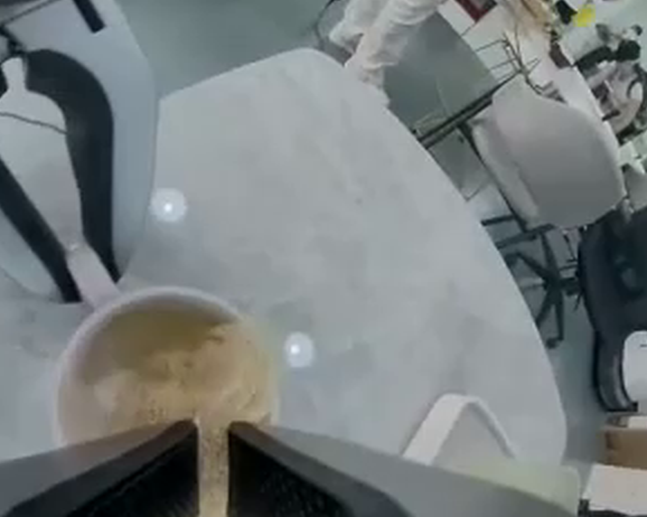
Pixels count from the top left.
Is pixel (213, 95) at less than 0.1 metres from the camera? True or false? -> false
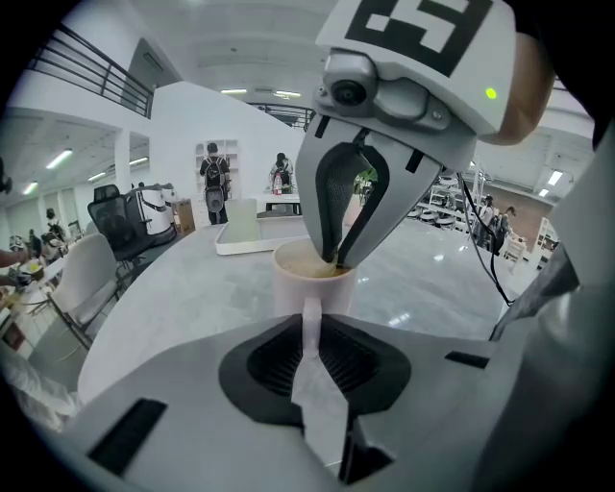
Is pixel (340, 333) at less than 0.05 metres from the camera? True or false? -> false
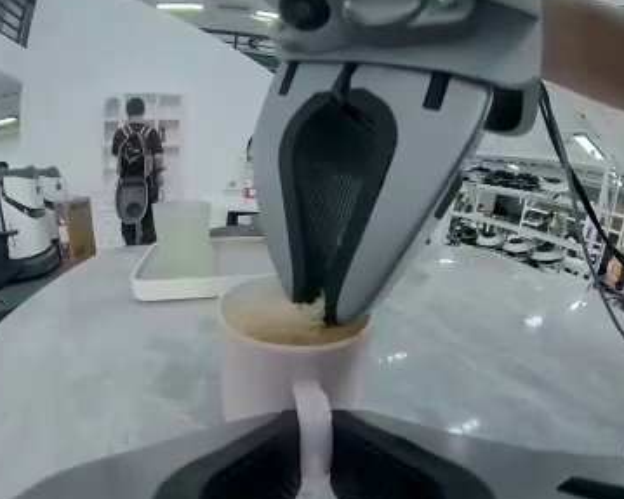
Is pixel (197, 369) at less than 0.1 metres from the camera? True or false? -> false
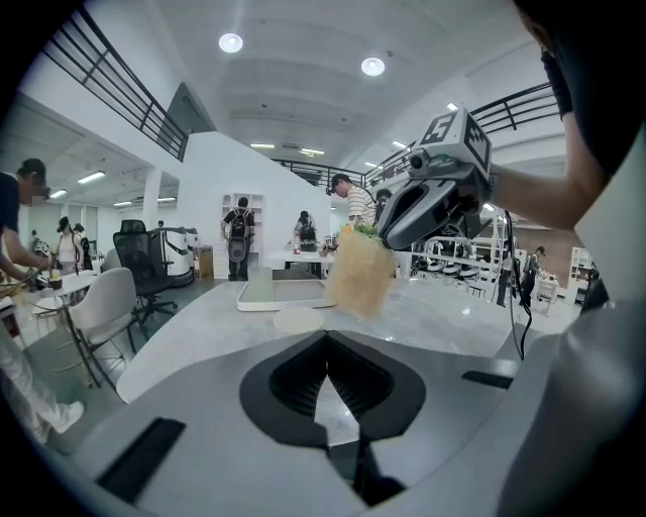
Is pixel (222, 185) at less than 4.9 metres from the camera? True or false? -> true
